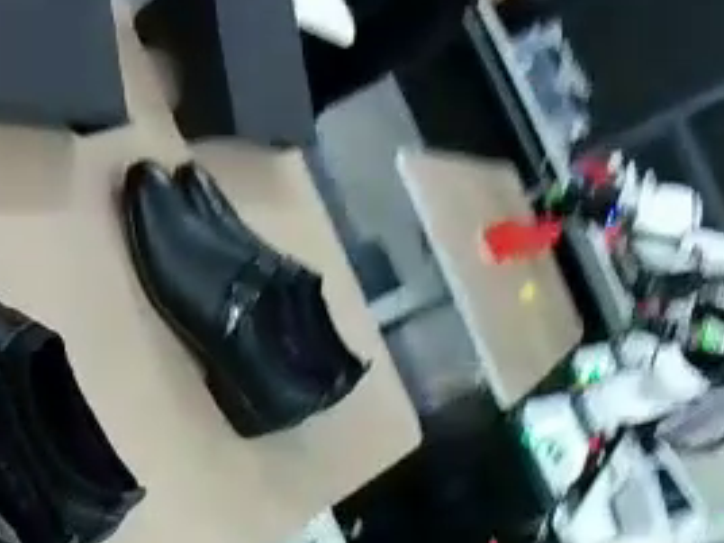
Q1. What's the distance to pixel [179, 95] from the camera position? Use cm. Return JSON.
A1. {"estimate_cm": 101.6}

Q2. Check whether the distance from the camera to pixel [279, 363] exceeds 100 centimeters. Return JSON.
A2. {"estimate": false}

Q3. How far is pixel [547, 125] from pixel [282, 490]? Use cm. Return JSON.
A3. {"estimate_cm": 369.1}

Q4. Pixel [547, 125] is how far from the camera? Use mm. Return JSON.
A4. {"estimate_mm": 4354}

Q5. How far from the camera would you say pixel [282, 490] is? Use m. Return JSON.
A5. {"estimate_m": 0.882}

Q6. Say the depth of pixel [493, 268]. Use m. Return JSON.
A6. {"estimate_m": 2.312}

